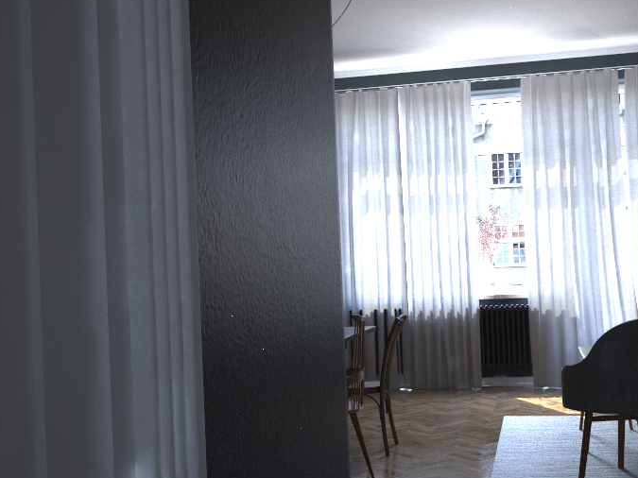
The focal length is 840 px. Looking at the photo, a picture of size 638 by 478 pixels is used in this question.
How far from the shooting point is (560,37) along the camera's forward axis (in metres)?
7.00

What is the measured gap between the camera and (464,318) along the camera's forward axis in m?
7.43

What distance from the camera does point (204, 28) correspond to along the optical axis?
138 centimetres

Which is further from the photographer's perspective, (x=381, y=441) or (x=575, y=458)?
(x=381, y=441)

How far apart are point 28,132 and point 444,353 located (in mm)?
6829

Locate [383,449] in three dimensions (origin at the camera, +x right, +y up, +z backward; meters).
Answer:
(0.39, -1.28, -5.06)

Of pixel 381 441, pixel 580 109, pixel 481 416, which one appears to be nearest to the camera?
pixel 381 441

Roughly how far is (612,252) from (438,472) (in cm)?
356

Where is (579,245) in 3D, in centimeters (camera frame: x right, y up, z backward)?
(228, -5, -719)

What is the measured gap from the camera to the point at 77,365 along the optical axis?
100cm

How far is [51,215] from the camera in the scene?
97 centimetres

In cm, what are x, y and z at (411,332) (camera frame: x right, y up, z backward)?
(85, -85, -759)

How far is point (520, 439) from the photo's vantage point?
5.10 m

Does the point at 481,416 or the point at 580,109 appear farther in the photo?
the point at 580,109

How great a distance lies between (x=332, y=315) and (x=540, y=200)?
5.54 meters

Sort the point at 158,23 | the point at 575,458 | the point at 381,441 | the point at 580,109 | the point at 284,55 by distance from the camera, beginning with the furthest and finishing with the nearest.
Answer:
the point at 580,109 → the point at 381,441 → the point at 575,458 → the point at 284,55 → the point at 158,23

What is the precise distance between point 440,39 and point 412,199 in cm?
145

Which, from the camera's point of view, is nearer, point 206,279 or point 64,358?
point 64,358

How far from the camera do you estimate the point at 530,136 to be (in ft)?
24.2

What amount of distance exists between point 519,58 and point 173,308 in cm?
700

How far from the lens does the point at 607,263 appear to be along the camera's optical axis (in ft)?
23.3

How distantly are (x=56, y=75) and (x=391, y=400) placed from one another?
6.29 meters

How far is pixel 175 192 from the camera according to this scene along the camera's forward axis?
112 cm
